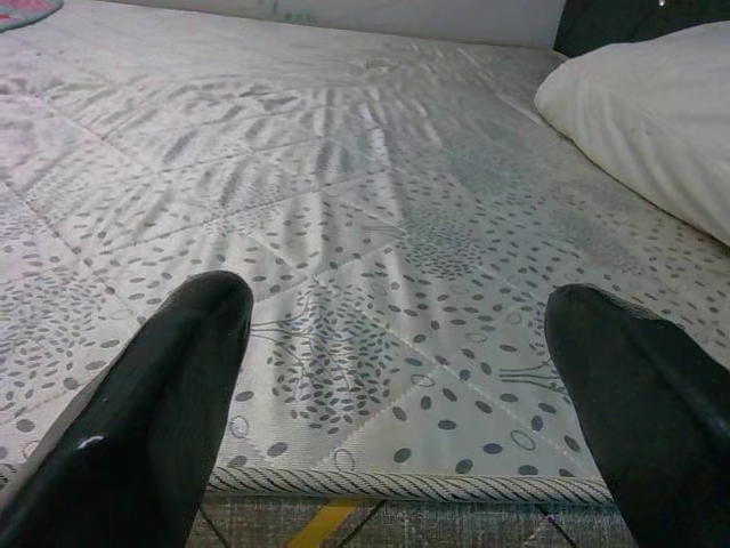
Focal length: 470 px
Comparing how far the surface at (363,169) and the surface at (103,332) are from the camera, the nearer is the surface at (103,332).
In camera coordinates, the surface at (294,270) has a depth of 30.8 centimeters.
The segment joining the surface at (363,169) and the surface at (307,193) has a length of 8.4 centimeters.
